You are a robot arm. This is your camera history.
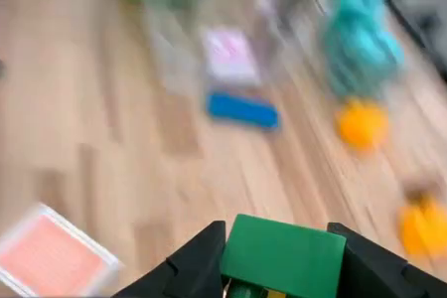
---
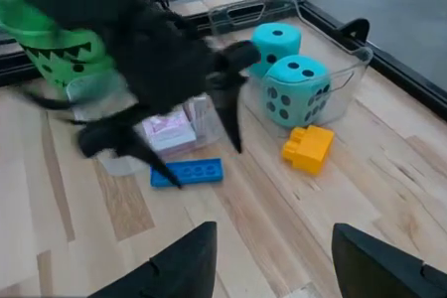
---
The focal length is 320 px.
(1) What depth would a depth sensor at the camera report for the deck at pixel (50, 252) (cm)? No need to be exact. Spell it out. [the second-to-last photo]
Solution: Twenty-eight centimetres.
